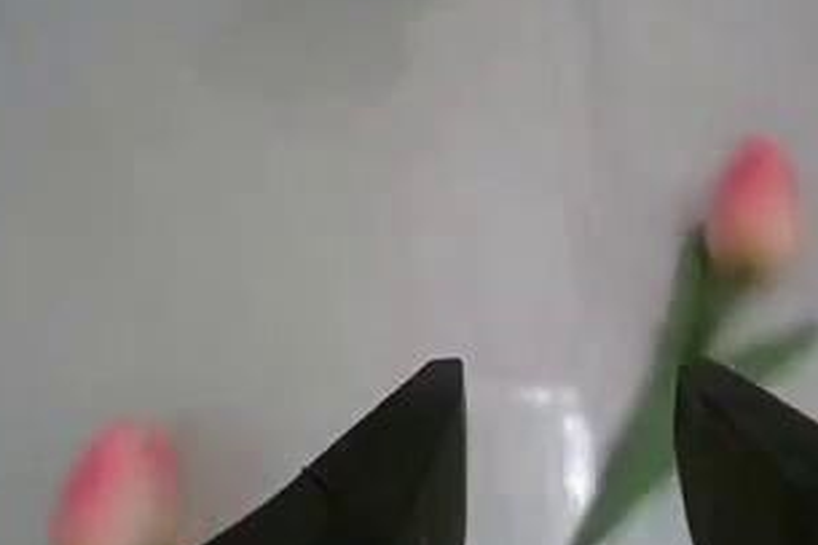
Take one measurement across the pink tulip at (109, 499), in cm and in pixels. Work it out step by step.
Actual size ≈ 3.0 cm
Opposite edges: (60, 499), (175, 499)
Size in pixels = 175 - 60 = 115 px
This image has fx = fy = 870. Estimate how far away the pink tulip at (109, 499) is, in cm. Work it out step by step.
Distance from the camera = focal length · actual size / size in pixels = 870 · 3.0 / 115 = 22.7 cm
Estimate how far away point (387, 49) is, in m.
0.326
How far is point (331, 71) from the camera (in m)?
0.320
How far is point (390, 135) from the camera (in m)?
0.313
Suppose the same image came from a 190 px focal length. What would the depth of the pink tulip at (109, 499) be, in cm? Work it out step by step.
Distance from the camera = focal length · actual size / size in pixels = 190 · 3.0 / 115 = 5.0 cm
